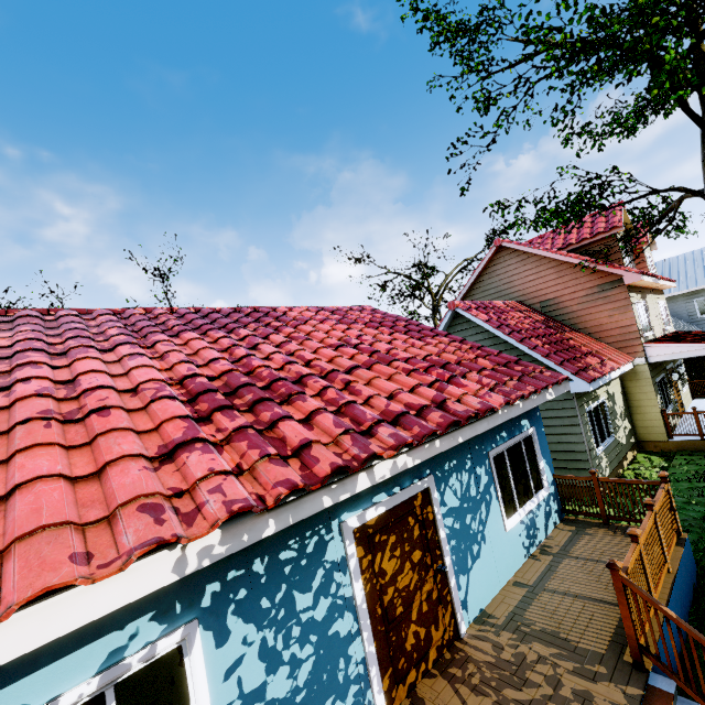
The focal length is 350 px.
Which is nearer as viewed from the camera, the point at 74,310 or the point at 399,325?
the point at 74,310

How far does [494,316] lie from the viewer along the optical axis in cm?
1204

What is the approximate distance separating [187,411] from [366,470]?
6.96 feet

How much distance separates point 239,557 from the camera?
3.30m

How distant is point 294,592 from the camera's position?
358cm

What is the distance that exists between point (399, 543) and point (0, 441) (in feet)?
14.4

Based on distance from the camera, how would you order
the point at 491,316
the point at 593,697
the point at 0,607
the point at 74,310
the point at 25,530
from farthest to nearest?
1. the point at 491,316
2. the point at 74,310
3. the point at 593,697
4. the point at 25,530
5. the point at 0,607

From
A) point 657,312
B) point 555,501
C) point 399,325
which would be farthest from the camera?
point 657,312

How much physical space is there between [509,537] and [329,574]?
3.92m

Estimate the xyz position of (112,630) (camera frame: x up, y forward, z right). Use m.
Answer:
(-2.08, 2.64, -1.79)

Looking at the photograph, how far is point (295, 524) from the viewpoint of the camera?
147 inches

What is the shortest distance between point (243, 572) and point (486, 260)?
16344 mm

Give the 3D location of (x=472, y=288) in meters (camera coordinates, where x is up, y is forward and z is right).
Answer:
(3.19, 17.45, 5.92)

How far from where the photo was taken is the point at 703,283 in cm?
2525

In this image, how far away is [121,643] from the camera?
266cm

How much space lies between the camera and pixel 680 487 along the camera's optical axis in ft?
31.5

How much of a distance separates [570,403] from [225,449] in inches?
396

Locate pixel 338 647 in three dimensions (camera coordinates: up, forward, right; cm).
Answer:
(-315, 377, -15)

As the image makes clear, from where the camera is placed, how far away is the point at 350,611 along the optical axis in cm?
394

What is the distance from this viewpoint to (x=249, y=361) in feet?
18.1

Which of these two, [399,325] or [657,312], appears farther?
[657,312]

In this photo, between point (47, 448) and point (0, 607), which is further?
point (47, 448)

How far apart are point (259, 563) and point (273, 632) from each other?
0.66 m
